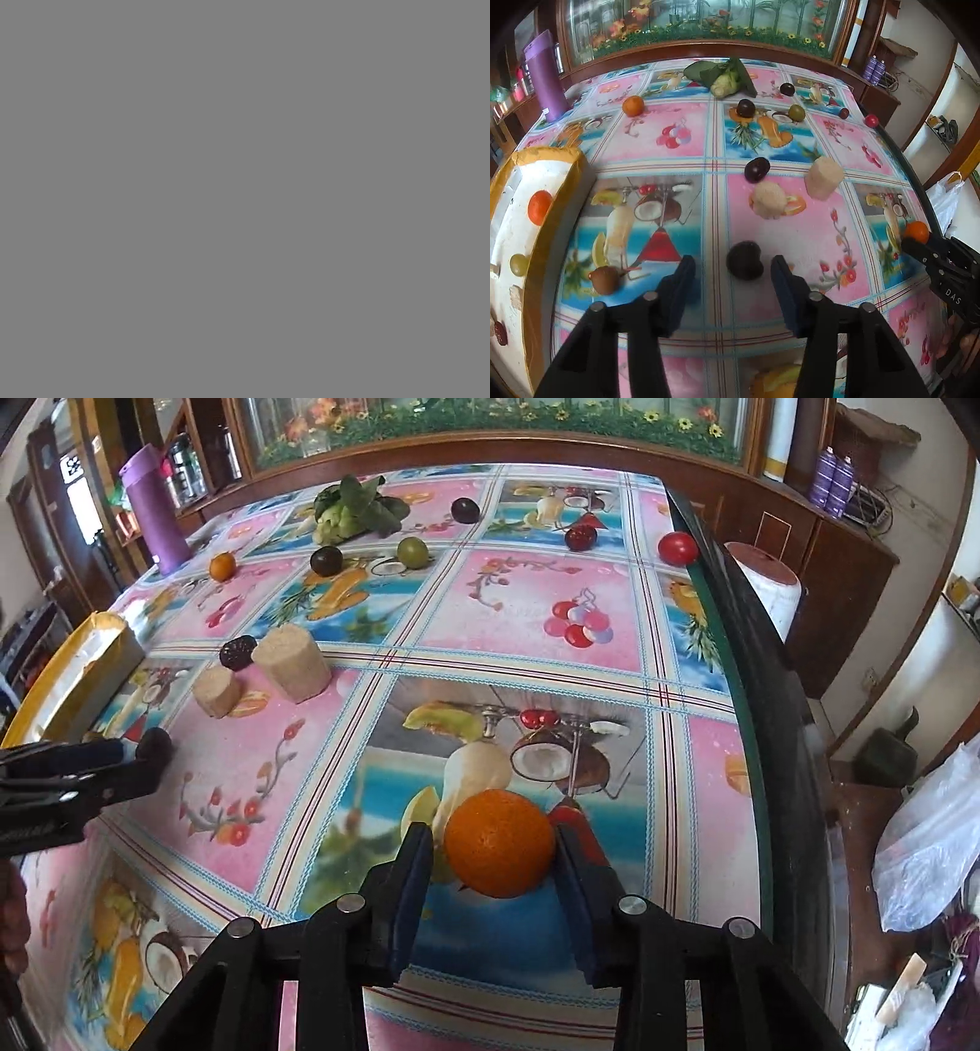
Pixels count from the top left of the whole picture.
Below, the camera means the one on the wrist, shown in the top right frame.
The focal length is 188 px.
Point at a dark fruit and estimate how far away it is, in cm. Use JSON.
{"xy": [745, 260], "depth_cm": 11.4}
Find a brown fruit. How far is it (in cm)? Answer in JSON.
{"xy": [605, 278], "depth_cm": 9.6}
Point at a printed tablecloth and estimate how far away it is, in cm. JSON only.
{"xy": [680, 137], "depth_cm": 19.5}
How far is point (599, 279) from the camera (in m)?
0.10
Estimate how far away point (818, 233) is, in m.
0.15
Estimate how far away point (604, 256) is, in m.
0.12
